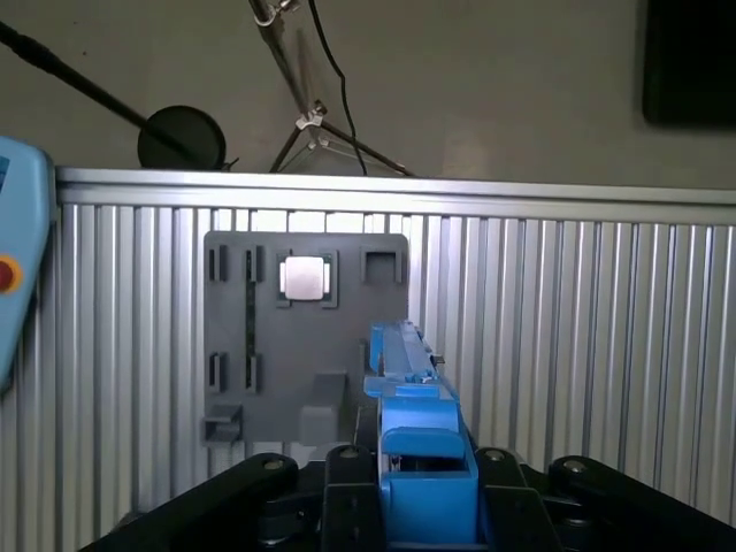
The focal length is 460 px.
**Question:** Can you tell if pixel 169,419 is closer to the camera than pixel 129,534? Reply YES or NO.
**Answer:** NO

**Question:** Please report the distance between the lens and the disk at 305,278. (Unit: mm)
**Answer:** 445 millimeters

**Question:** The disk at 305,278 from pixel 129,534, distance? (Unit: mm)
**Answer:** 369 millimeters

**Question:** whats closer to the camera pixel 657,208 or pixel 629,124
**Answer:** Pixel 657,208

